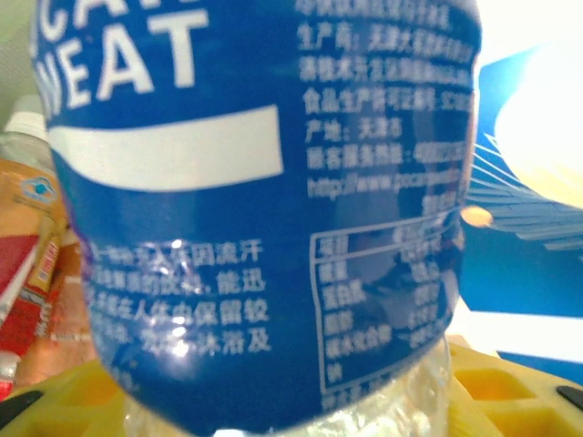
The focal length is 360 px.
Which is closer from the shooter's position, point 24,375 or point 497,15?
point 24,375

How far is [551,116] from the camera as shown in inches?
12.66

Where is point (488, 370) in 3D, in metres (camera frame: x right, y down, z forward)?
(0.037, 0.029, 0.066)

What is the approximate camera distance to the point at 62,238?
19.8 cm

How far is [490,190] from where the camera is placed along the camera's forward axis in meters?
0.410

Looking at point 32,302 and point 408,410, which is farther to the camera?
point 32,302

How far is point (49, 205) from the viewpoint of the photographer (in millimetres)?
185

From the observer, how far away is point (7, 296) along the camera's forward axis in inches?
6.45

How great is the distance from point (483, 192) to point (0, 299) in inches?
17.47

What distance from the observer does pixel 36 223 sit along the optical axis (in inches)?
7.01

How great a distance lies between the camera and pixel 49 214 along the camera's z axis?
185 mm

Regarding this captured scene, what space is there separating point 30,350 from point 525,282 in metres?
0.560

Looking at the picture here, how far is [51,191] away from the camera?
0.186 metres

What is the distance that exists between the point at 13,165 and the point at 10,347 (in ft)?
0.290

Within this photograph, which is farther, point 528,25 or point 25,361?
point 528,25

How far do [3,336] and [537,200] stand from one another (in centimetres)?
47.2

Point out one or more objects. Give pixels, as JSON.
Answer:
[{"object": "blue-labelled bottle", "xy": [264, 209]}]

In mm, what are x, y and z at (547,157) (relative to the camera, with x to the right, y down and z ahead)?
(253, -60, 351)
